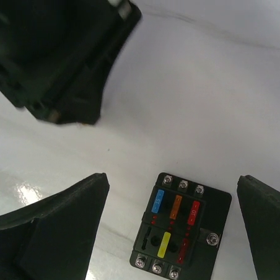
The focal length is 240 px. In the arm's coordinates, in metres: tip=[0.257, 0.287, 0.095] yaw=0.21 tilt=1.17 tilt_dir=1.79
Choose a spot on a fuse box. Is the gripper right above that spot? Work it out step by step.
Fuse box: pixel (181, 238)
Where the gripper would land: (171, 191)
Offset right in the image ≈ 0.009 m
Offset up in the image ≈ -0.037 m
Image right, in the arm's axes = (cos(yaw), sin(yaw)) = (cos(0.21), sin(0.21)) = (0.978, 0.208)
Image up, in the arm's axes = (-sin(yaw), cos(yaw)) = (-0.208, 0.978)
Move = offset right × image right + offset up × image up = 0.009 × (0.978, 0.208) + (-0.037) × (-0.208, 0.978) = (0.016, -0.034) m
Goal = tip + move = (0.257, 0.287) + (0.016, -0.034) = (0.273, 0.253) m
Distance to move = √(0.016² + (-0.034)²) = 0.038 m
Lined up (within 0.02 m)? 0.038 ≥ 0.02, so no
